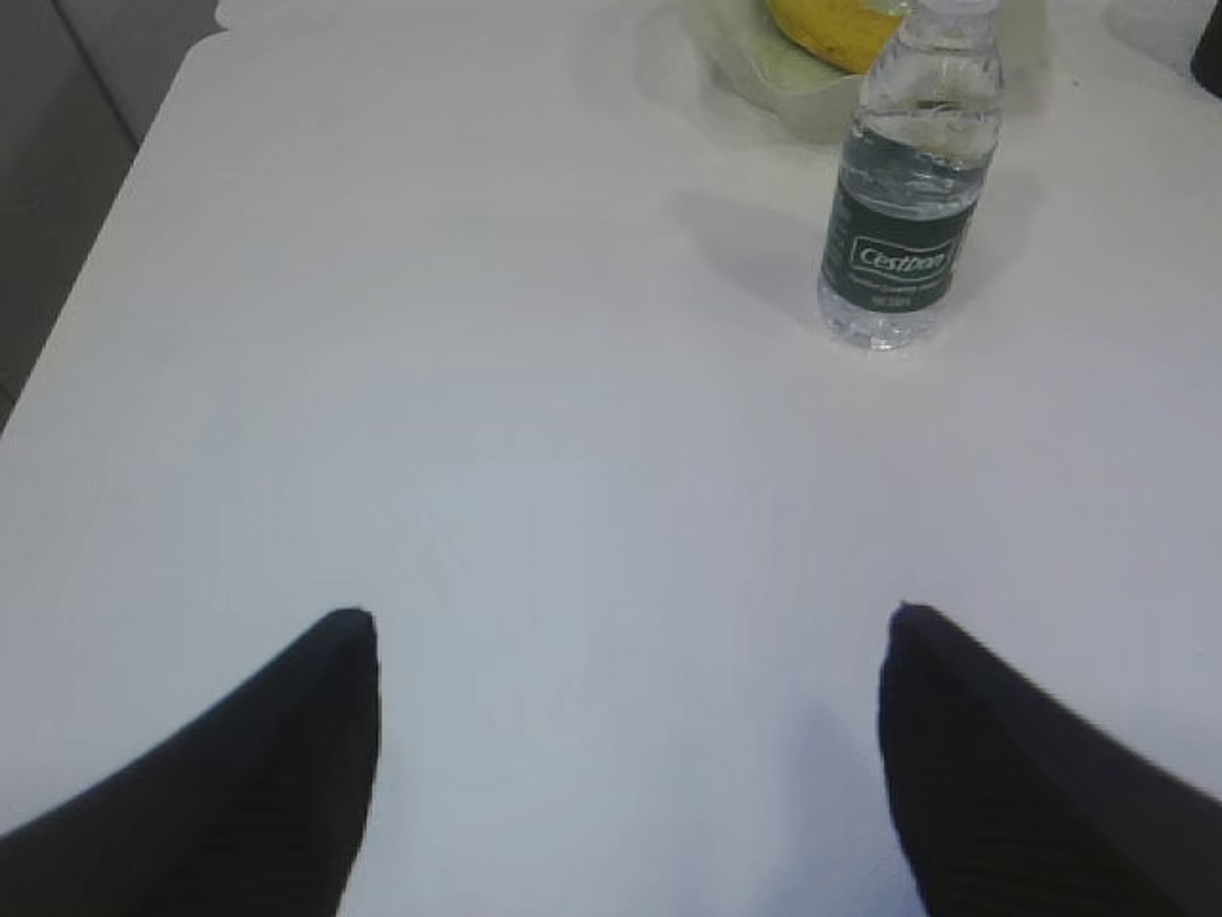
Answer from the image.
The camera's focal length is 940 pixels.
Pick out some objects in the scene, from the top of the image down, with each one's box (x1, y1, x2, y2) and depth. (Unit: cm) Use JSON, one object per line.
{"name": "clear plastic water bottle", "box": [819, 0, 1002, 350], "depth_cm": 36.0}
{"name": "pale green bowl", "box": [684, 0, 1048, 143], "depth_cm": 52.0}

